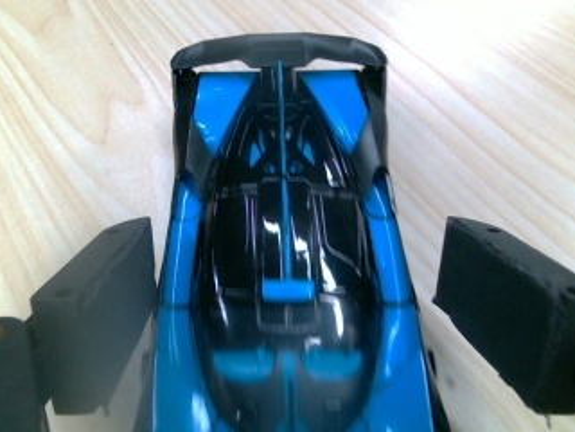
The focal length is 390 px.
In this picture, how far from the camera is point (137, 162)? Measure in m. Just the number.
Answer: 0.142
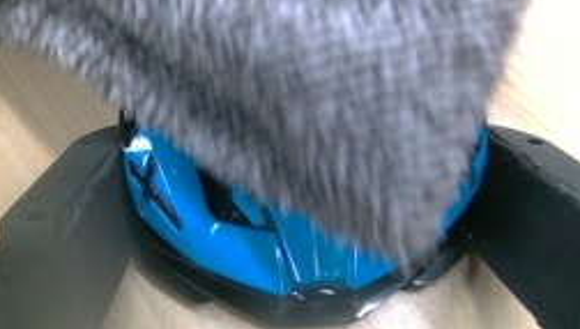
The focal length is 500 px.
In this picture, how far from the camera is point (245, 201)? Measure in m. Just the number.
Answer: 0.075
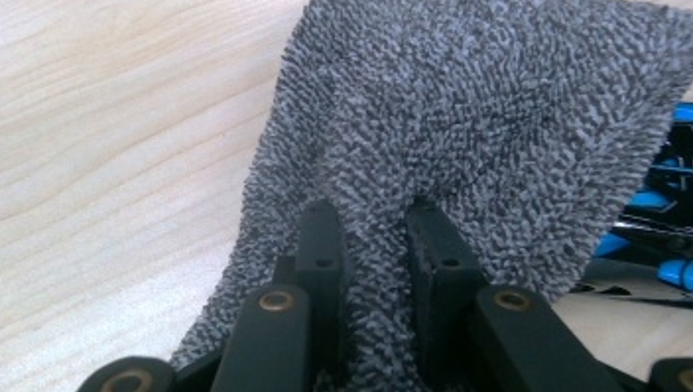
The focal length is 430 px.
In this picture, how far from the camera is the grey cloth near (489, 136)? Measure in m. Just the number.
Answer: 0.099
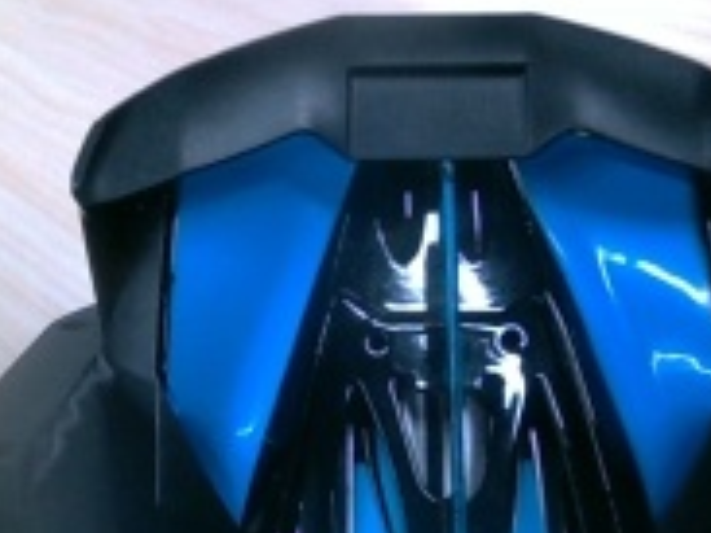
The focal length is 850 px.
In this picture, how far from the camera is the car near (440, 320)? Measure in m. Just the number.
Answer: 0.077
